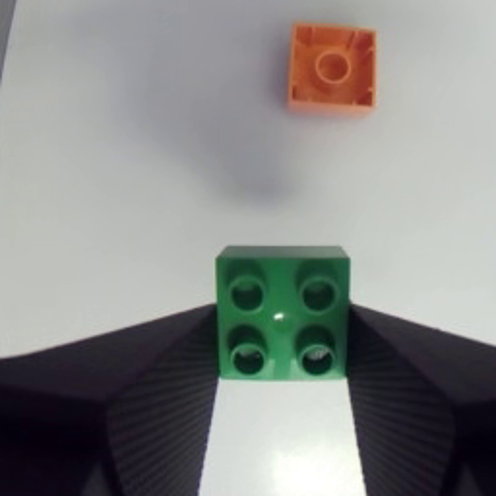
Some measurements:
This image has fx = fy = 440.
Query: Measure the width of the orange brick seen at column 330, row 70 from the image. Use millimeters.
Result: 32
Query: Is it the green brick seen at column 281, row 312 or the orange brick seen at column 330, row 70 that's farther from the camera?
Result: orange brick
